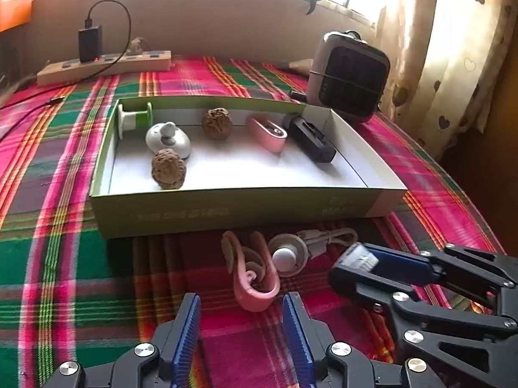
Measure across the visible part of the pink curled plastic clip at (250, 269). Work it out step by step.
True size ≈ 2.3 cm
Edges: (232, 274), (272, 263)
Size in the image = sqrt((272 - 232)^2 + (274 - 263)^2) = 41 px
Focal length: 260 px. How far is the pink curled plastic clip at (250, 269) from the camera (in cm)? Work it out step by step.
Depth = focal length * true size / size in the image = 260 * 2.3 / 41 = 14.6 cm
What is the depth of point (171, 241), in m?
0.16
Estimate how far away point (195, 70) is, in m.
0.40
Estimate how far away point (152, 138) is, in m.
0.19
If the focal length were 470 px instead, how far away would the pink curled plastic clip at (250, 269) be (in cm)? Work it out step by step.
Depth = focal length * true size / size in the image = 470 * 2.3 / 41 = 26.4 cm
